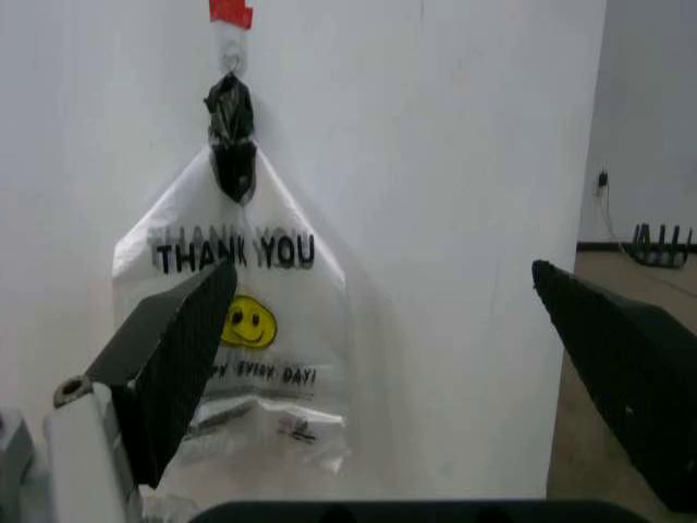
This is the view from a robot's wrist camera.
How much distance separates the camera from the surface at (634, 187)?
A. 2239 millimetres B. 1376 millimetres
A

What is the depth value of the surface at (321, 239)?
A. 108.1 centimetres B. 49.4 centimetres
B

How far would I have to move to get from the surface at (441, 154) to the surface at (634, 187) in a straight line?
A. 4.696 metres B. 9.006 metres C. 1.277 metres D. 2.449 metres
D

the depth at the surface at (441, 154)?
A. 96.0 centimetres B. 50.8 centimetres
B

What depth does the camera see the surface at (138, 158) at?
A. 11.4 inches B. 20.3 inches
B

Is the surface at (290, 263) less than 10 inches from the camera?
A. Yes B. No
B

